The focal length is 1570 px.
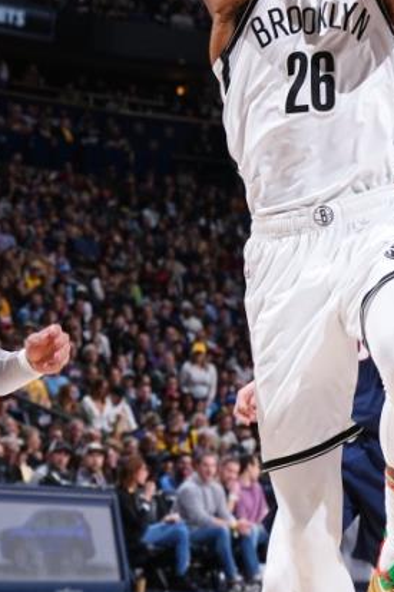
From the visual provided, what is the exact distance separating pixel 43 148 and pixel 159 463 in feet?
43.9

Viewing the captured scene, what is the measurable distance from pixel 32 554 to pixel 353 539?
296 cm

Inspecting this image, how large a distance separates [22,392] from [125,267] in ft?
25.2

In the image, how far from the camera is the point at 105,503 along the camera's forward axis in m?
13.5

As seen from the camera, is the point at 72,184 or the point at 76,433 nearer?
the point at 76,433

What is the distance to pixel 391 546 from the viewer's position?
415 cm

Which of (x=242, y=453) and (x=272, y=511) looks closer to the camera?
(x=272, y=511)

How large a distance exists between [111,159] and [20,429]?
14.5 m

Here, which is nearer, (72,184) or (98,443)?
(98,443)

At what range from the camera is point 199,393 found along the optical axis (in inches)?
773

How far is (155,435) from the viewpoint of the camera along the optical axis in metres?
17.0

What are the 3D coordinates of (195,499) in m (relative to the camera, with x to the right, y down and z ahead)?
(-0.01, 1.83, 14.23)

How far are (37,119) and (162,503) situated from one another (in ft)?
51.9

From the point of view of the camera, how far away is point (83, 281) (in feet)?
74.0

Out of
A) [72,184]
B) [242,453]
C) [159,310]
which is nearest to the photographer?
[242,453]

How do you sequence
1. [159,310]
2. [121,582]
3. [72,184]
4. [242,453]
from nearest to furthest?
[121,582], [242,453], [159,310], [72,184]

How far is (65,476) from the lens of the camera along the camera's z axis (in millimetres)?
14218

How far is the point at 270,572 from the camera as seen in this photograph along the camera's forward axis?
493 centimetres

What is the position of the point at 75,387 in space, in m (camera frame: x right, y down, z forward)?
(-1.36, 1.03, 17.75)

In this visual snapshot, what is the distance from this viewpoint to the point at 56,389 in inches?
673

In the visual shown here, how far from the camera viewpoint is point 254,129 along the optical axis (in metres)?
4.23

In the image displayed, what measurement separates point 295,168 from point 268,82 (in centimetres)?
25

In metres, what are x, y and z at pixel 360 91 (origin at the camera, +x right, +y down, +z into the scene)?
(0.44, -0.55, 4.20)
